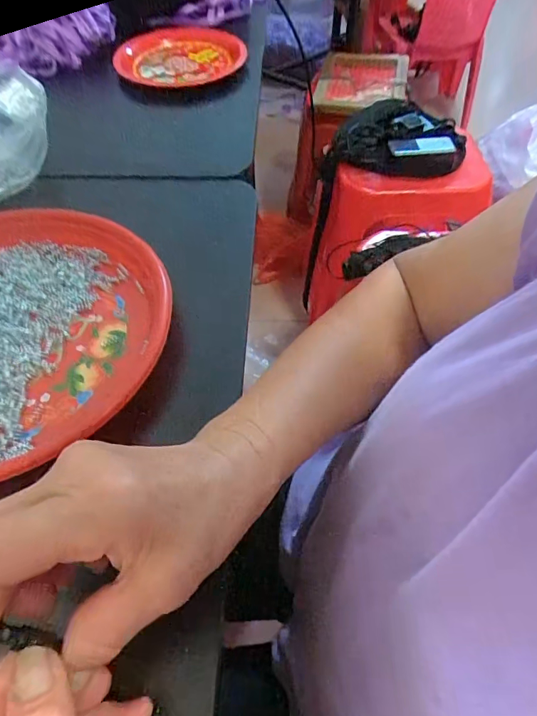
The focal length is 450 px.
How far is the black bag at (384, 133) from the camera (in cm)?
90.6
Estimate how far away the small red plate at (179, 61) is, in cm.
58.4
